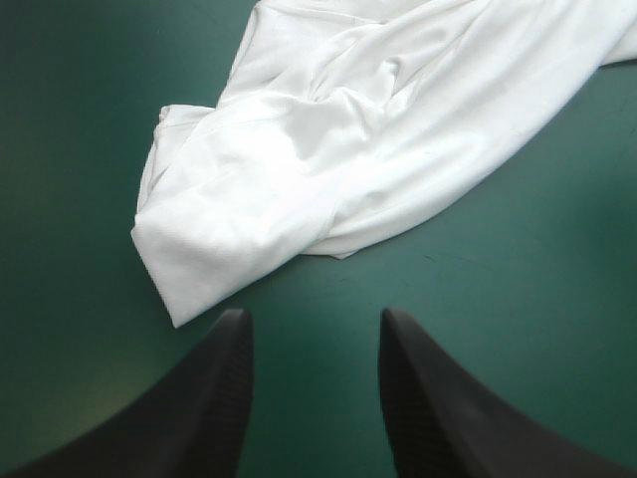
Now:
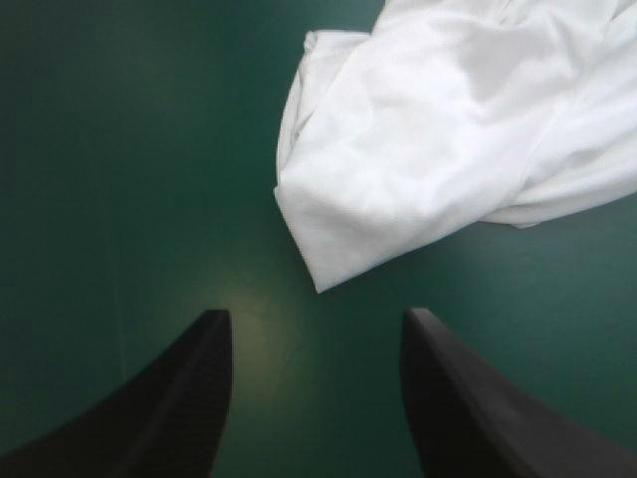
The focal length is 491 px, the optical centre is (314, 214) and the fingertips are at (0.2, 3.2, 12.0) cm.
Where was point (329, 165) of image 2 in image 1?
[180, 208]
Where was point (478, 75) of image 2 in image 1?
[299, 139]
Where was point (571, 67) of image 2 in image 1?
[365, 132]
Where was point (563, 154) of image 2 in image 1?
[361, 196]
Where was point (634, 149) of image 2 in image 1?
[411, 191]
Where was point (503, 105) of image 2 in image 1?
[319, 161]
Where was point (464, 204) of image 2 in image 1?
[291, 236]
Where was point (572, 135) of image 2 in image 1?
[367, 182]
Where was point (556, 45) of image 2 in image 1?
[352, 116]
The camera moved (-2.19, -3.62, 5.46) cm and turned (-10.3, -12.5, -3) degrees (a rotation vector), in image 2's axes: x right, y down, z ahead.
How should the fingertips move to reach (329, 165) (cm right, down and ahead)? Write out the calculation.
In image 1: (180, 208)
Lens distortion: small
With the camera's turn undone = (180, 208) rotated by (10.3, 12.5, 3) degrees = (292, 116)
Disparity in y = 116 - 165 = -49 px
Pixels from centre = 116 - 214 = -98 px
Depth = (focal length * move down - pixels from centre * move ahead) / disparity = (491 * (-3.62) - (-98) * 5.46) / (-49) = (-1777.42 - (-535.08)) / (-49) = -1242.34 / (-49) = 25.4 cm
Right of the camera = (x - centre x) * depth / focal length = (329 - 314) * 25.4 / 491 = 0.8 cm
Down from the camera = (y - centre y) * depth / focal length = (165 - 214) * 25.4 / 491 = -2.5 cm
Offset = (right, down, depth) - fingertips = (0.8, -2.5, 25.4) - (0.2, 3.2, 12.0) = (0.6, -5.7, 13.4) cm
Between the fingers? no
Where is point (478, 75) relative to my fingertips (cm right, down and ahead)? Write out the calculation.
In image 1: (299, 139)
Lens distortion: small
With the camera's turn undone = (299, 139) rotated by (10.3, 12.5, 3) degrees = (416, 45)
Disparity in x = 416 - 478 = -62 px
Pixels from centre = 416 - 314 = 102 px
Depth = (focal length * move right - pixels from centre * move ahead) / disparity = (491 * (-2.19) - 102 * 5.46) / (-62) = (-1075.29 - 556.92) / (-62) = -1632.21 / (-62) = 26.3 cm
Right of the camera = (x - centre x) * depth / focal length = (478 - 314) * 26.3 / 491 = 8.8 cm
Down from the camera = (y - centre y) * depth / focal length = (75 - 214) * 26.3 / 491 = -7.4 cm
Offset = (right, down, depth) - fingertips = (8.8, -7.4, 26.3) - (0.2, 3.2, 12.0) = (8.6, -10.6, 14.3) cm
Between the fingers? no
